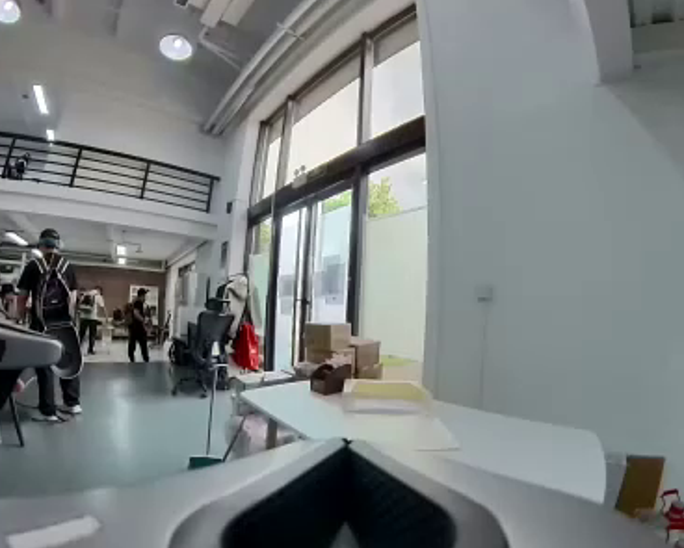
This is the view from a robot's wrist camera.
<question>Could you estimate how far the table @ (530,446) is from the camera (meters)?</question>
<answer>0.551 m</answer>
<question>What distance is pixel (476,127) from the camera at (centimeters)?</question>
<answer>157.1 cm</answer>
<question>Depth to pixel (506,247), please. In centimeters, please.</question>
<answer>137.2 cm</answer>
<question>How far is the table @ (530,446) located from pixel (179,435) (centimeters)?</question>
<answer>240.5 cm</answer>
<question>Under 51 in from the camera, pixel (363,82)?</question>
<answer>no</answer>
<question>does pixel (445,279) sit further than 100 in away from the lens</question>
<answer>no</answer>
